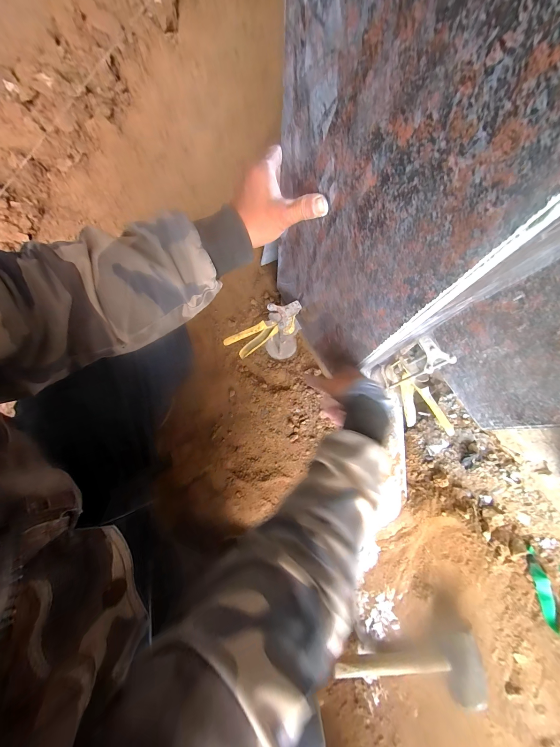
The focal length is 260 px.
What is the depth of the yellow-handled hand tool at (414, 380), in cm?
51.7
